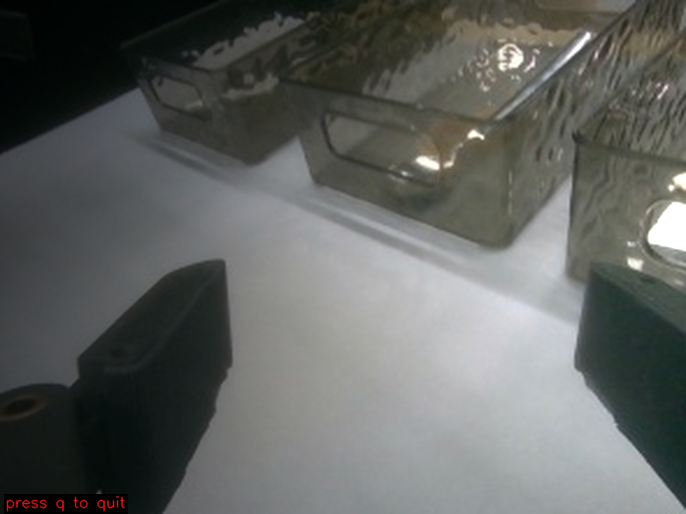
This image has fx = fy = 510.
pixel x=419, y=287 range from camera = 259 mm
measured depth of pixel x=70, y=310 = 303 mm
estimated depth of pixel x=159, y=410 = 68 mm
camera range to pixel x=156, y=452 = 68 mm
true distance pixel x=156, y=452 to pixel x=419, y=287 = 202 mm
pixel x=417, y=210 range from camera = 289 mm
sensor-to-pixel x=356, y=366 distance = 230 mm
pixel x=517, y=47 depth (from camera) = 445 mm
